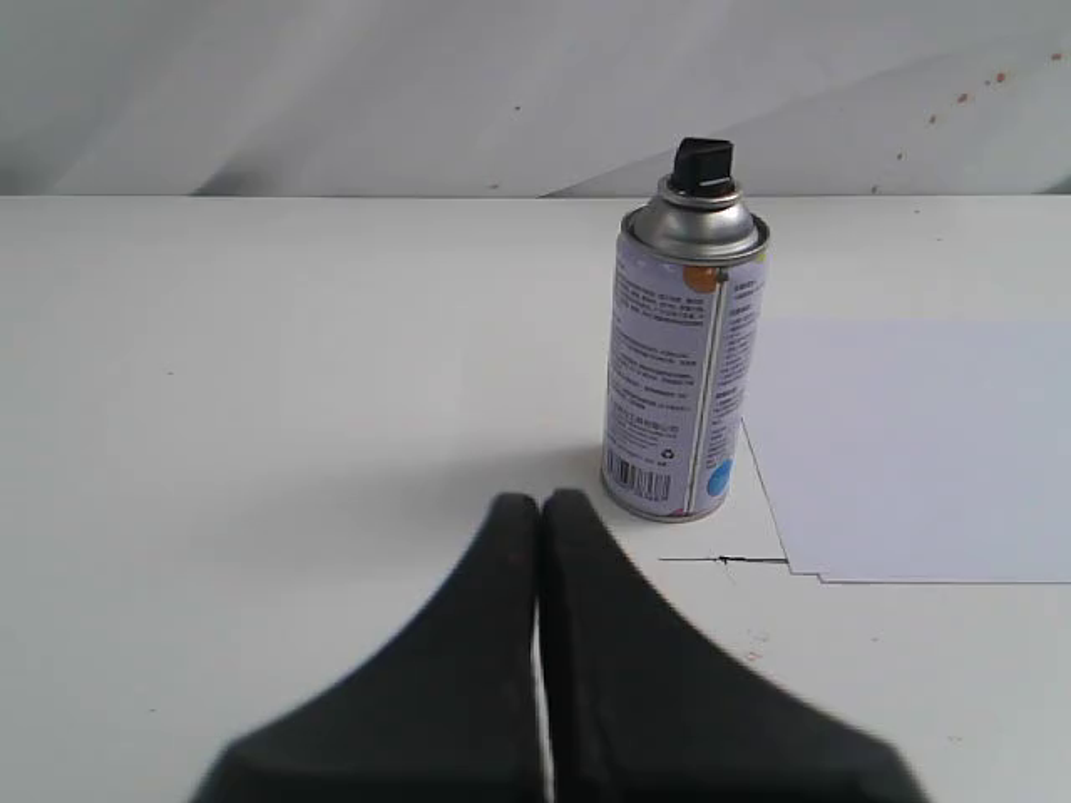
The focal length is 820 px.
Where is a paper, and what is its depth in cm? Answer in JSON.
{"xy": [922, 447], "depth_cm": 41.6}
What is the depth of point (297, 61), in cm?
62.2
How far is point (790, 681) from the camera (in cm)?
30.3
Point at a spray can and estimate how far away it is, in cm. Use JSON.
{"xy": [683, 362], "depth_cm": 32.1}
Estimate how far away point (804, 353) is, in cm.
48.8
